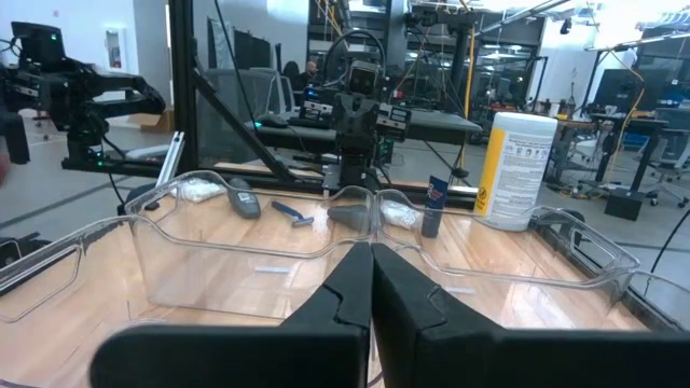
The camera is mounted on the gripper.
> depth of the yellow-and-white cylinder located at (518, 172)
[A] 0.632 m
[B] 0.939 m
[A] 0.632 m
